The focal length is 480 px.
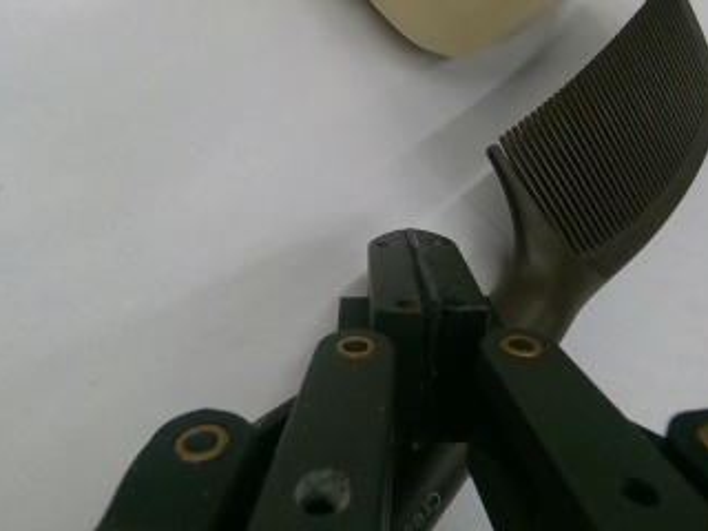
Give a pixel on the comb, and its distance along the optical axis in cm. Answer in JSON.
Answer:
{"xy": [607, 155], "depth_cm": 10.7}

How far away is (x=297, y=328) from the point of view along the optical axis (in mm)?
105

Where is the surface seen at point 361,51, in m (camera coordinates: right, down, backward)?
(0.002, -0.059, -0.132)

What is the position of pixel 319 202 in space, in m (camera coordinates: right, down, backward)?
(-0.008, -0.015, -0.115)

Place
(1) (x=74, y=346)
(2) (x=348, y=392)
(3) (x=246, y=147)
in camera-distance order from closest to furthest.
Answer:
(2) (x=348, y=392), (1) (x=74, y=346), (3) (x=246, y=147)

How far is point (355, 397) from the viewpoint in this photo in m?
0.062

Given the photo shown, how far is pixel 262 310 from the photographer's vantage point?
0.342ft

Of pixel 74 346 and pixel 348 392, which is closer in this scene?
pixel 348 392

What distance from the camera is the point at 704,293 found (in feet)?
0.460

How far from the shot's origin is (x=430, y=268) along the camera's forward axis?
0.088 metres

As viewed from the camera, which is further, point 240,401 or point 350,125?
point 350,125

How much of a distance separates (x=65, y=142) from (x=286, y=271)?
0.181 ft

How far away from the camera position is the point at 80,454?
0.088 m

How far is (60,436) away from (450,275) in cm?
7.7

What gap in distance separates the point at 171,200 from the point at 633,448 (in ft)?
0.314

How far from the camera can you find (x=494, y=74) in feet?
0.469

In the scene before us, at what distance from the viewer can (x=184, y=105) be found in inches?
4.48

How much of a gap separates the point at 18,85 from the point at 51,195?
2.8 centimetres
